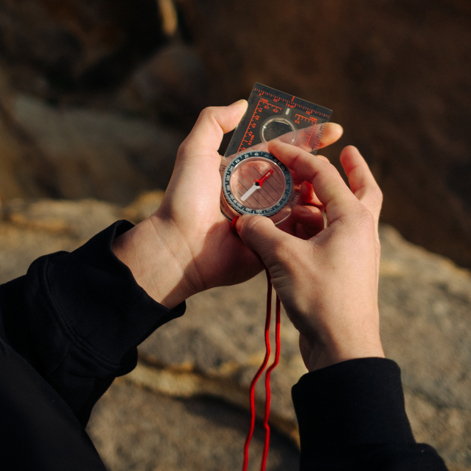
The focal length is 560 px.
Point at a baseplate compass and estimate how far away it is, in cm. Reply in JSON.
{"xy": [262, 166], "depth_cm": 40.6}
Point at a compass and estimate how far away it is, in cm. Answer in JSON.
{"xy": [257, 186], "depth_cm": 40.4}
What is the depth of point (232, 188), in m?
0.399
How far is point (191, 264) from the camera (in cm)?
37.4
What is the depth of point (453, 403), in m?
0.445
